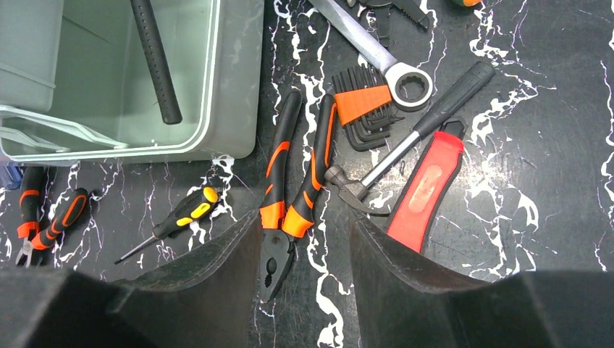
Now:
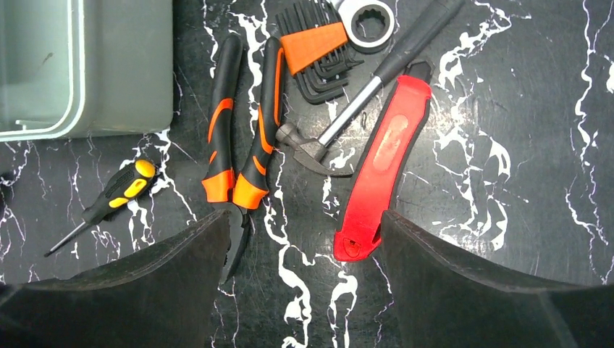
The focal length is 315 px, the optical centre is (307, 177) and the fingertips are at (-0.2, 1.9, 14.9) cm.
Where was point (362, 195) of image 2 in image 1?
[397, 233]
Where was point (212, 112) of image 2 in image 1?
[272, 152]
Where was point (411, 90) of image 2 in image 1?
[445, 145]
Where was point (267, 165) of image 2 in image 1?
[314, 200]
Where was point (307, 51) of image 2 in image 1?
[356, 106]
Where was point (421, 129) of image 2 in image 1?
[454, 178]
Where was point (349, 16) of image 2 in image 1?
[393, 80]
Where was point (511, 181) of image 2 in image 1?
[539, 232]
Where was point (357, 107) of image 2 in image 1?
[397, 156]
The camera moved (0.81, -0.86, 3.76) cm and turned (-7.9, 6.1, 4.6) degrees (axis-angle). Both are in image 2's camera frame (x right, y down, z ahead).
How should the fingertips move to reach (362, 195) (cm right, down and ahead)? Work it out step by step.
Match in image 1: (397, 233)
Lens distortion: small
Corrected for the turn = (397, 233) rotated by (7.9, -6.1, -4.6) degrees = (363, 182)
Shift in y = 182 - 195 = -13 px
Pixels from centre = 182 - 177 = 5 px
Depth = (focal length * move down - pixels from centre * move ahead) / shift = (315 * (-0.86) - 5 * 3.76) / (-13) = (-270.9 - 18.8) / (-13) = -289.7 / (-13) = 22.3 cm
Right of the camera = (x - centre x) * depth / focal length = (362 - 307) * 22.3 / 315 = 3.9 cm
Down from the camera = (y - centre y) * depth / focal length = (195 - 177) * 22.3 / 315 = 1.3 cm
From the fingertips = (right, down, depth) - fingertips = (3.9, 1.3, 22.3) - (-0.2, 1.9, 14.9) = (4.1, -0.6, 7.4) cm
Between the fingers? no
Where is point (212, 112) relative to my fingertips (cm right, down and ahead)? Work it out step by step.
Match in image 1: (272, 152)
Lens distortion: small
Corrected for the turn = (272, 152) rotated by (7.9, -6.1, -4.6) degrees = (233, 111)
Shift in x = 233 - 212 = 21 px
Pixels from centre = 233 - 307 = -74 px
Depth = (focal length * move right - pixels from centre * move ahead) / shift = (315 * 0.81 - (-74) * 3.76) / 21 = (255.15 - (-278.24)) / 21 = 533.39 / 21 = 25.4 cm
Right of the camera = (x - centre x) * depth / focal length = (212 - 307) * 25.4 / 315 = -7.7 cm
Down from the camera = (y - centre y) * depth / focal length = (112 - 177) * 25.4 / 315 = -5.2 cm
From the fingertips = (right, down, depth) - fingertips = (-7.7, -5.2, 25.4) - (-0.2, 1.9, 14.9) = (-7.5, -7.1, 10.5) cm
Between the fingers? no
